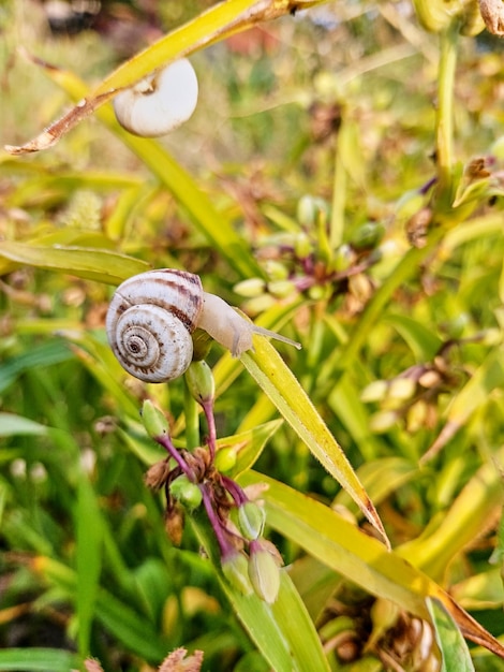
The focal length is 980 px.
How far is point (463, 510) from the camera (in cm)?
20.2
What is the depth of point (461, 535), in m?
0.20
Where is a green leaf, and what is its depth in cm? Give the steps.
Pixel: (306, 421)
Opposite edges: (254, 339), (385, 539)
Size in the image = √((385 − 254)² + (539 − 339)²) = 239 px
Physical size ≈ 3.7 cm
Distance = focal length × physical size ÷ size in the image = 980 × 3.7 ÷ 239 = 15.2 cm
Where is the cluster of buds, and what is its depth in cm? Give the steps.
Pixel: (212, 495)
Opposite edges: (148, 400), (268, 602)
Size in the image = √((268 − 148)² + (602 − 400)²) = 235 px
Physical size ≈ 4.0 cm
Distance = focal length × physical size ÷ size in the image = 980 × 4.0 ÷ 235 = 16.7 cm
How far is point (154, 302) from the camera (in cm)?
15.9
